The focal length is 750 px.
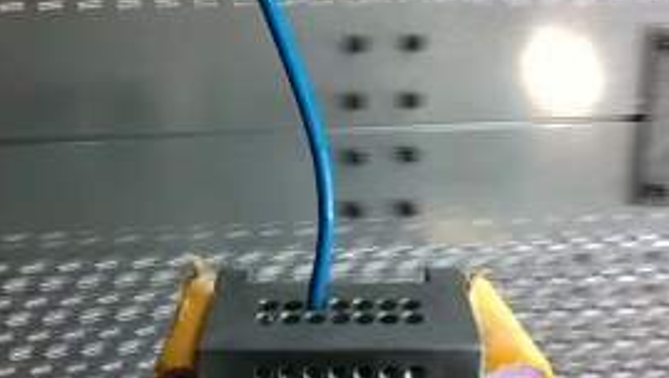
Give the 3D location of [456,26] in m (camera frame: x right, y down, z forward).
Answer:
(0.065, -0.087, 0.403)

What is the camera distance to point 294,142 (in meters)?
0.409

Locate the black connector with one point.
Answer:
(341, 339)

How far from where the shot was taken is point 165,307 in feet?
1.389

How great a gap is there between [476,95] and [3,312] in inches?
11.37

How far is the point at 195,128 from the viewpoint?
405 millimetres

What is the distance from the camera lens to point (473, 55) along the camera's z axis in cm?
40.6

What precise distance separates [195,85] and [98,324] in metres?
0.147

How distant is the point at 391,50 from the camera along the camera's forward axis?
40.3 cm

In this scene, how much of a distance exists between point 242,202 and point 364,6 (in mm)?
125

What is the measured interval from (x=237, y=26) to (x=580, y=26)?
7.23 inches

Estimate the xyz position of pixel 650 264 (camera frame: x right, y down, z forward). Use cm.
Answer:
(18.3, 4.4, 43.6)

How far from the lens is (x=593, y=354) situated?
0.445m

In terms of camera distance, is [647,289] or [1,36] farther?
[647,289]

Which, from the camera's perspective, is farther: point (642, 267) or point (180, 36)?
point (642, 267)

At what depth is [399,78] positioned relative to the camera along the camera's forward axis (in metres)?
0.406

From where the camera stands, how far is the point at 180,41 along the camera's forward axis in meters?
0.396
